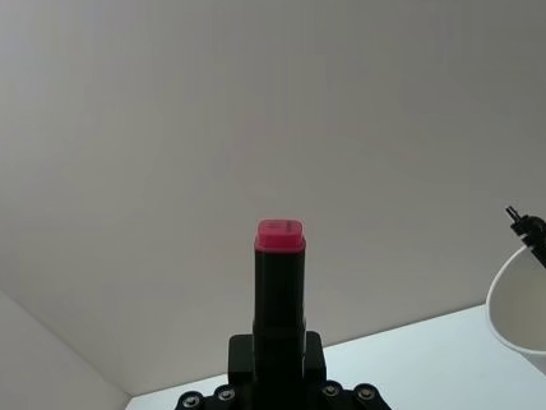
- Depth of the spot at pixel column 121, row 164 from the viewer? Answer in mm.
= 509
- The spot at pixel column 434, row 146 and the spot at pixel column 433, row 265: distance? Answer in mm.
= 128
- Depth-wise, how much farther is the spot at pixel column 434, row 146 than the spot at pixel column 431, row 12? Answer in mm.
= 62
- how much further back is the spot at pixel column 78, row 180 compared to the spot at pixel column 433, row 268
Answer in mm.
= 98
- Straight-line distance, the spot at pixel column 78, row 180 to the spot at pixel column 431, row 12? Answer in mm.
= 407
